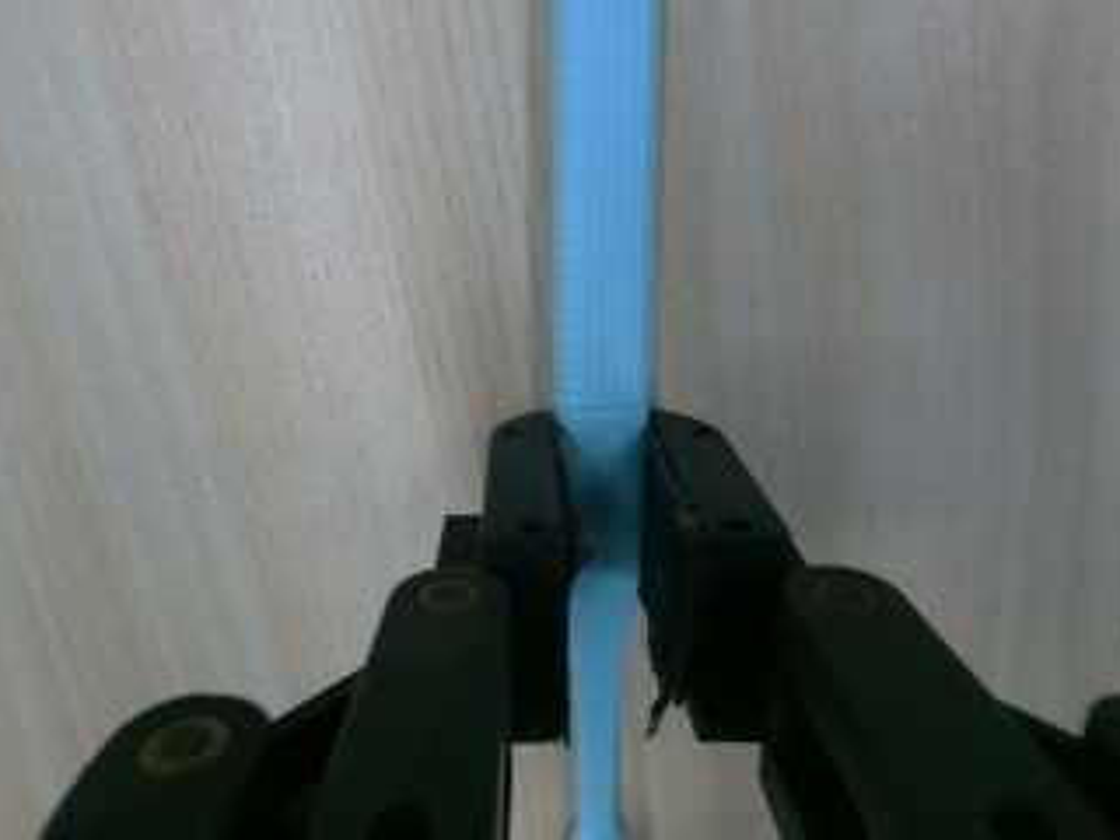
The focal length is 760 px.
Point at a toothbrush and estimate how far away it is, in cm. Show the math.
Pixel: (603, 376)
Edge pixels: (558, 420), (645, 420)
Span in pixels = 645 - 558 = 87 px
Real span ~ 1.0 cm
Distance = focal length * real span / span in pixels = 760 * 1.0 / 87 = 8.7 cm
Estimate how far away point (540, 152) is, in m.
0.095
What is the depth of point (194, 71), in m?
0.096
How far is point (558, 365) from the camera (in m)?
0.095
